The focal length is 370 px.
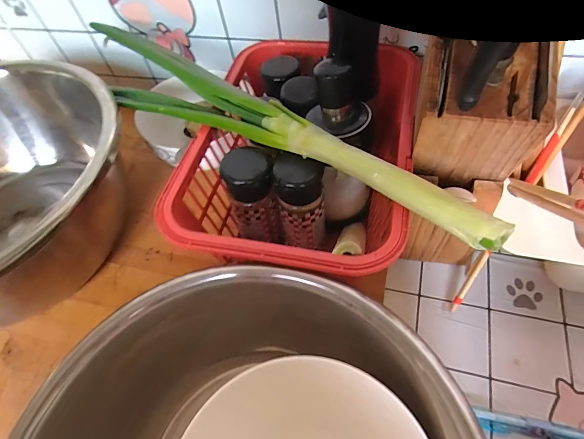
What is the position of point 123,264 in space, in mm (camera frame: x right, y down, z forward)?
(-171, 46, 377)

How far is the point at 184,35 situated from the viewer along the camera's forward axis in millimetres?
420

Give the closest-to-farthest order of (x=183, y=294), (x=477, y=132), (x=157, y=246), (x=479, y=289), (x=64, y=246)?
1. (x=477, y=132)
2. (x=183, y=294)
3. (x=64, y=246)
4. (x=479, y=289)
5. (x=157, y=246)

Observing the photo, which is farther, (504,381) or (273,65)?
(273,65)

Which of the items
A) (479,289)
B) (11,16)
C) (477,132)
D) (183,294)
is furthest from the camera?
(11,16)

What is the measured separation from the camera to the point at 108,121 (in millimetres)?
327

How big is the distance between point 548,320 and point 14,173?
574 millimetres

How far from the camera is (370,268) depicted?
23.0 centimetres

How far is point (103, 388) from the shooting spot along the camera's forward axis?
238mm

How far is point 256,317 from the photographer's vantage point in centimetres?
25.6

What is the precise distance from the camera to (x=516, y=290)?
34.0 centimetres

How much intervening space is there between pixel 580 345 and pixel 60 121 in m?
0.539

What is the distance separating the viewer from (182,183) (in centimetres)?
28.5

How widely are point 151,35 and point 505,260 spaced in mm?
453

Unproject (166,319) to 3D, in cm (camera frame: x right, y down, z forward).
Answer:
(-8.4, 6.7, 24.9)

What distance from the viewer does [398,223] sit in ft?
0.796

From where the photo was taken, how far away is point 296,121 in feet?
0.916

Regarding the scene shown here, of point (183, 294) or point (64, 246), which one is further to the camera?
point (64, 246)

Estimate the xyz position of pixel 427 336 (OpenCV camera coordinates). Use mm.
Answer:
(119, 102, 326)

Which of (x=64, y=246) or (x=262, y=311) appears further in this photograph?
(x=64, y=246)

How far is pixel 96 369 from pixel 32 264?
0.101m

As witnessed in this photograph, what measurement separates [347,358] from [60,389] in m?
0.174

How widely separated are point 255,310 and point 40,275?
182mm
